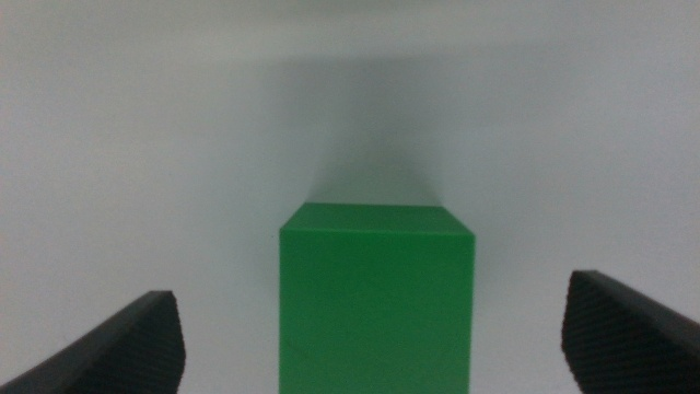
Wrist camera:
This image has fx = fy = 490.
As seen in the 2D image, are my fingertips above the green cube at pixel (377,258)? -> no
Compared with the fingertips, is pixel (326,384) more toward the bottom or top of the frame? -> bottom
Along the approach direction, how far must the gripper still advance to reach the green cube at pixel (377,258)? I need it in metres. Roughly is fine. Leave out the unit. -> 0.02
